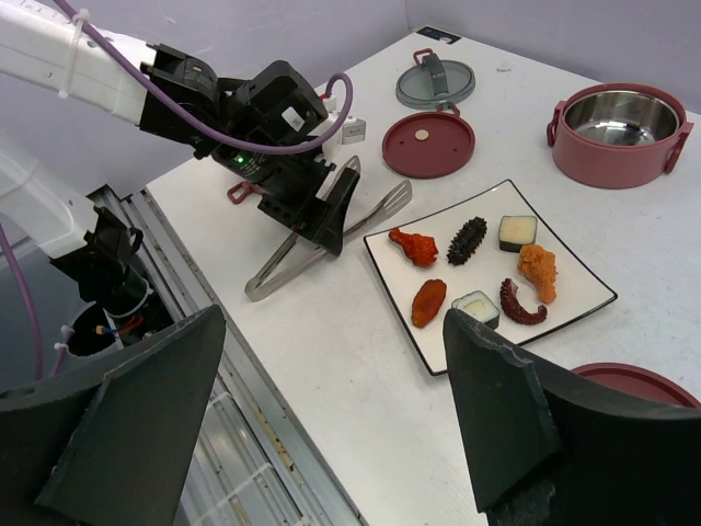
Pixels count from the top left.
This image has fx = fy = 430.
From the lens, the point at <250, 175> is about 45.5 centimeters away.
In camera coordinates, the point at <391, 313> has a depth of 51.5 centimeters.
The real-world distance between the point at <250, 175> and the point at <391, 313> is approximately 22.6 centimeters.
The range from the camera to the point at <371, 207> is 63.4 centimeters.
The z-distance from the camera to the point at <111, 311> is 55.1 centimeters.
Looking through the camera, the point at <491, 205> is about 56.4 centimeters away.
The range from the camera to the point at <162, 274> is 64.5 centimeters.
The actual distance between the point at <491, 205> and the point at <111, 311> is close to 51.4 centimeters.
